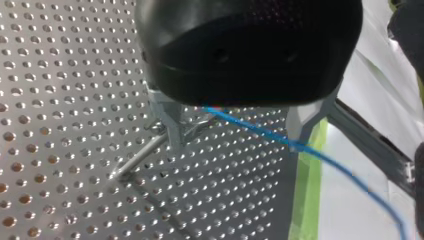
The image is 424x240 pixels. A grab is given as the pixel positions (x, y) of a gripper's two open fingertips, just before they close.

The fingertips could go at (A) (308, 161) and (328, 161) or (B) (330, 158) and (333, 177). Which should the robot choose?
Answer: B

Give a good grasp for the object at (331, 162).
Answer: [[332, 157], [333, 179]]

